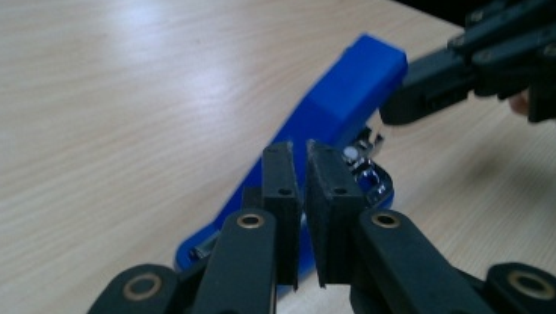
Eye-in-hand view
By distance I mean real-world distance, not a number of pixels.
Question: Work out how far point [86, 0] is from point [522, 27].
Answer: 43.9 centimeters

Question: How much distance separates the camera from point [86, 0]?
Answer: 38.7 centimeters

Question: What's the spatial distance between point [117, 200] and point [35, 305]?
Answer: 6.4 centimeters

